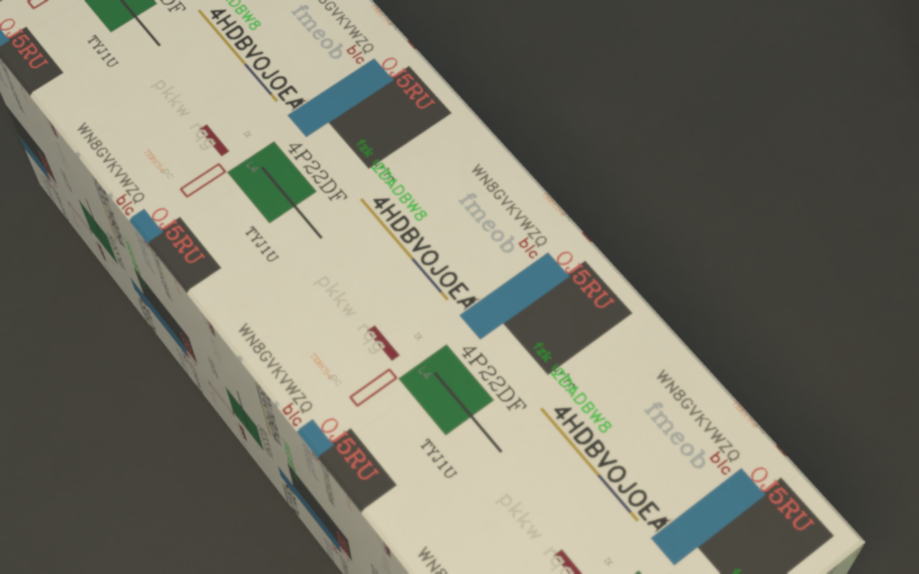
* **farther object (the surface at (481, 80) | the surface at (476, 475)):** the surface at (481, 80)
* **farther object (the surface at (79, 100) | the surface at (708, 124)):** the surface at (708, 124)
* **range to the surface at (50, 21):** 40.2 cm
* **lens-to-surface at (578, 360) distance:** 36.7 cm
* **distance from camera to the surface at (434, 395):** 36.4 cm
